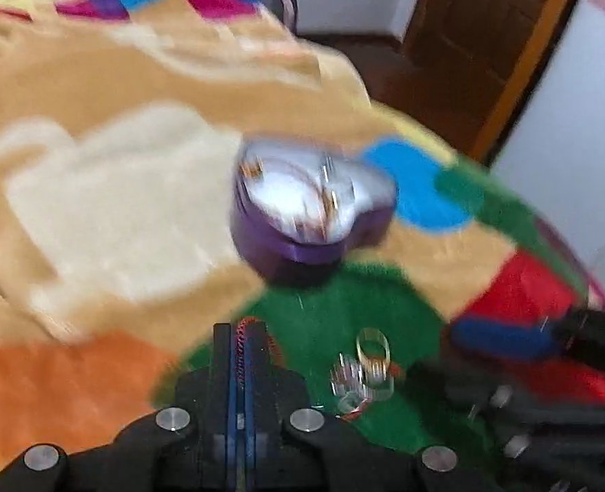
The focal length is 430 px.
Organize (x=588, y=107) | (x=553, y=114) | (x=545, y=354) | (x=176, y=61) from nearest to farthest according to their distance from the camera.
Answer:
(x=545, y=354) → (x=176, y=61) → (x=588, y=107) → (x=553, y=114)

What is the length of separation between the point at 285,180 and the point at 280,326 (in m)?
0.092

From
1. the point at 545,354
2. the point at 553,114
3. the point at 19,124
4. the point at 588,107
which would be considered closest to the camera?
the point at 545,354

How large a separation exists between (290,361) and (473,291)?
122 mm

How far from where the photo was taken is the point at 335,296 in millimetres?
223

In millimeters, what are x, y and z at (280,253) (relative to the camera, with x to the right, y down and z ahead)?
(-11, 3, 208)

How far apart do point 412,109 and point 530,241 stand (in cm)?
152.2

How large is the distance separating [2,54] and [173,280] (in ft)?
0.854

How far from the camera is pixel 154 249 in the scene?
21.8cm

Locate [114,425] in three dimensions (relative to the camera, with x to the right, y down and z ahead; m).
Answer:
(-0.065, 0.065, 0.131)

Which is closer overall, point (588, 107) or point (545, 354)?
point (545, 354)

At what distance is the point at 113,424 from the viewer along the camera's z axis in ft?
0.434

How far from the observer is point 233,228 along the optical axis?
0.759ft

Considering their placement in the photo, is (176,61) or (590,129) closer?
(176,61)

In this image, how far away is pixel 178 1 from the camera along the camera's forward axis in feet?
1.937

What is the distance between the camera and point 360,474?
67 millimetres

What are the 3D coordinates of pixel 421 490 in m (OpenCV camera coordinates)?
(0.023, 0.045, 0.067)

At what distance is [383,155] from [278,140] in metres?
0.103

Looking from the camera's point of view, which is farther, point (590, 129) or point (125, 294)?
point (590, 129)

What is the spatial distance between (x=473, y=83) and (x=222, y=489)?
209.1 centimetres

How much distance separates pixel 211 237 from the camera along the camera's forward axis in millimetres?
231

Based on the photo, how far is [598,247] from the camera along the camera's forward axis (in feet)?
3.314

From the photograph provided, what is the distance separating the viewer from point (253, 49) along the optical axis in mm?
553
